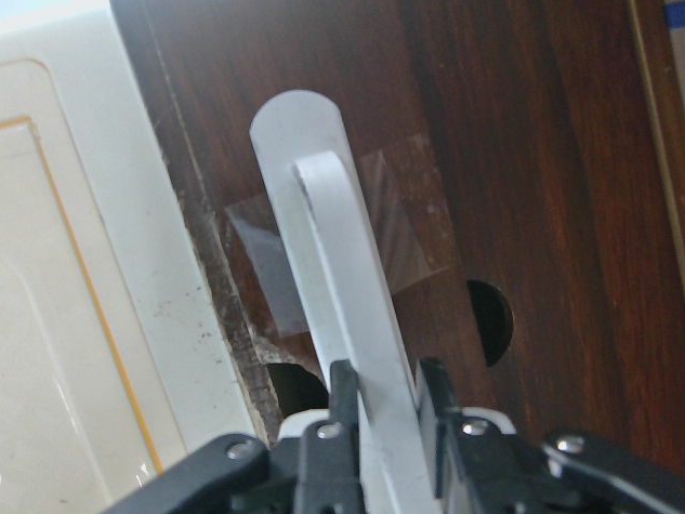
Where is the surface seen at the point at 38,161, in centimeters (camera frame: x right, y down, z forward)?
(-10.9, -3.4, 18.3)

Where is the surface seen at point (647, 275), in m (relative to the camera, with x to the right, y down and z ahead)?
(0.128, 0.008, 0.210)

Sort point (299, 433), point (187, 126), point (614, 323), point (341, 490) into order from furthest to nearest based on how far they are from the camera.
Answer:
point (614, 323) → point (187, 126) → point (299, 433) → point (341, 490)

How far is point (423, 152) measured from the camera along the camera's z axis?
0.640ft

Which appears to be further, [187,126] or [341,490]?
[187,126]

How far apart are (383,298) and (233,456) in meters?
0.067

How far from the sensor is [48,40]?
0.589ft

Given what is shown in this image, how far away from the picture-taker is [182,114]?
18.6cm

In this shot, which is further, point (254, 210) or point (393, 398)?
point (254, 210)

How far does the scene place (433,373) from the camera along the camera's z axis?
0.142 meters

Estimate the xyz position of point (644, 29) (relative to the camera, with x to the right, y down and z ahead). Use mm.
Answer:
(121, -91, 199)

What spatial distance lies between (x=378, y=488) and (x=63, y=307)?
131 millimetres

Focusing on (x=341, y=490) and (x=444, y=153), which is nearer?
(x=341, y=490)

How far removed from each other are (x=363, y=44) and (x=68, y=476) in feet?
0.658

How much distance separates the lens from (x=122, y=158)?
18.6 cm

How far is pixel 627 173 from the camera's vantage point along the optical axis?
0.204m

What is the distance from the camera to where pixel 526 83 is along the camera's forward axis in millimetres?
196

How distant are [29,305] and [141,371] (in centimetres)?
4.7

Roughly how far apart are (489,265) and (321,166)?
8.9 cm

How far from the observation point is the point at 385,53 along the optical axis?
0.190 m

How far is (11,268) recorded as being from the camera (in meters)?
0.186

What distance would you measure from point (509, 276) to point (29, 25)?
0.200 meters

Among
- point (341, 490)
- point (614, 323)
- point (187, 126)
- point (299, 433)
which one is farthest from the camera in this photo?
point (614, 323)
